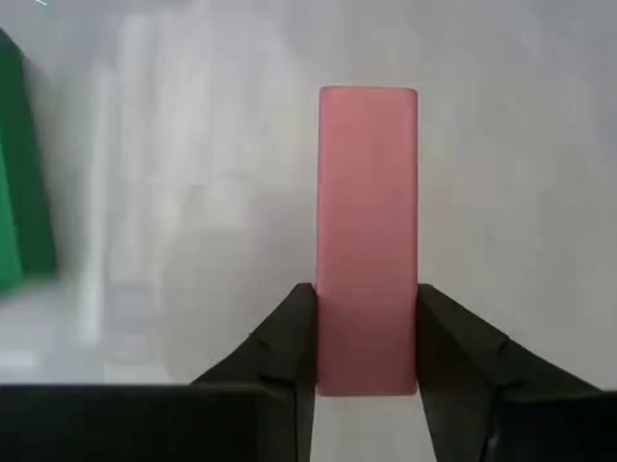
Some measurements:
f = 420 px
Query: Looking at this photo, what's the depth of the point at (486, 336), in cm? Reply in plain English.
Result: From the viewpoint of this photo, the point at (486, 336) is 7 cm away.
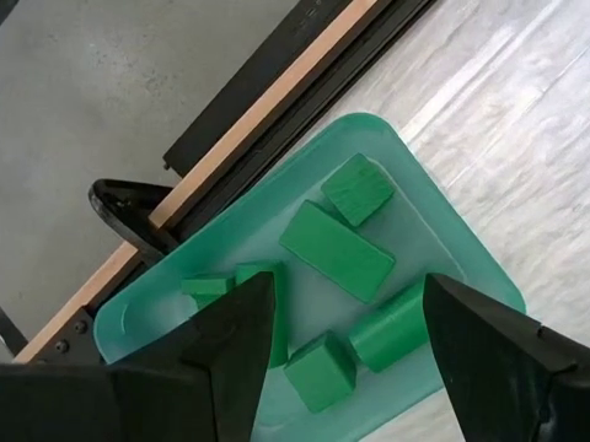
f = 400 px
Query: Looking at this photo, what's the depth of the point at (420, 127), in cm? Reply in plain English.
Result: From the viewpoint of this photo, the point at (420, 127) is 24 cm away.
